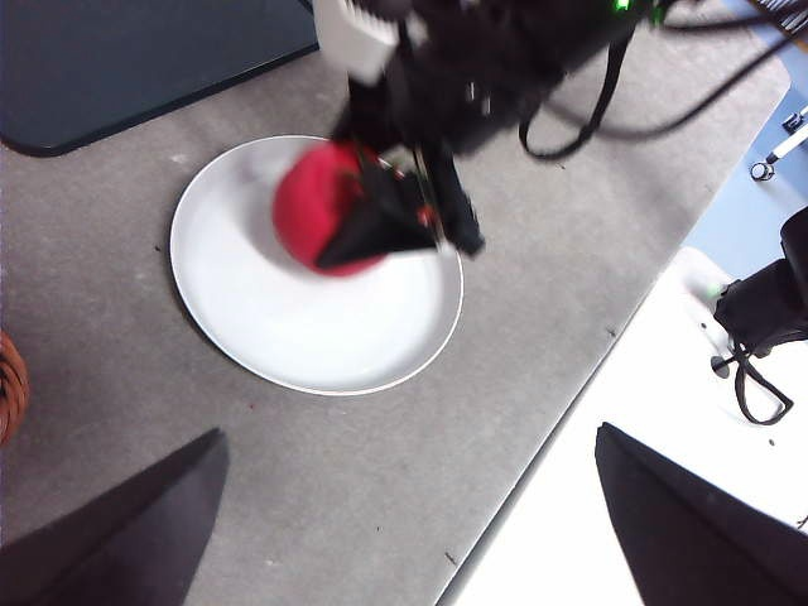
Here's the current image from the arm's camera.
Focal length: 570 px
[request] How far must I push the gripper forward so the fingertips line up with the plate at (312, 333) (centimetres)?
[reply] About 21.9 cm, forward only.
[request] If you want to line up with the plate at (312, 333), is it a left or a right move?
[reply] Easy: left.
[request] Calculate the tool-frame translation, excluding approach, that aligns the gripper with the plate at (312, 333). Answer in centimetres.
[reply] It's 6.3 cm to the left and 7.0 cm down in the gripper's frame.
